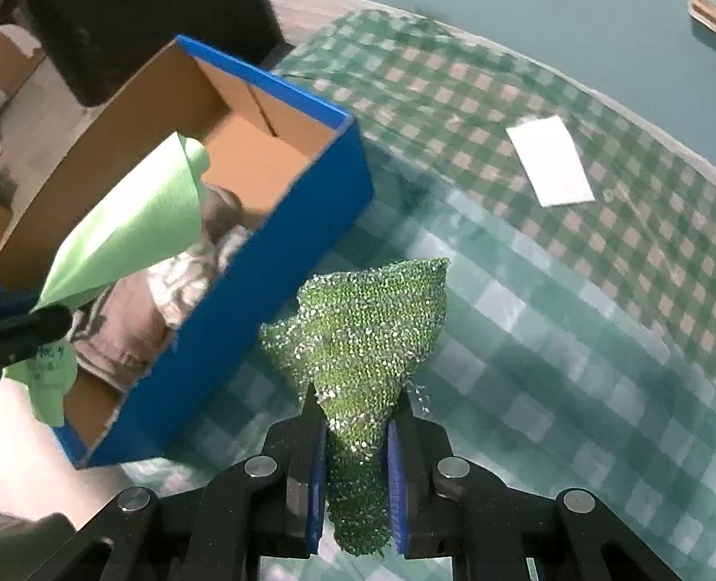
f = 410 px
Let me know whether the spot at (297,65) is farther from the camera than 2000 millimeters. no
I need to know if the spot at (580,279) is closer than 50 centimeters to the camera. yes
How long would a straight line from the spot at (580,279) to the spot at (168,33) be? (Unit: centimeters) That's roughly 100.1 centimeters.
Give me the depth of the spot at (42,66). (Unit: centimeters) The depth is 170.5 centimeters.
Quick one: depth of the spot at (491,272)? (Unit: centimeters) Maybe 31.5 centimeters.
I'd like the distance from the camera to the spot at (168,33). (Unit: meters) Depth: 0.776 meters.
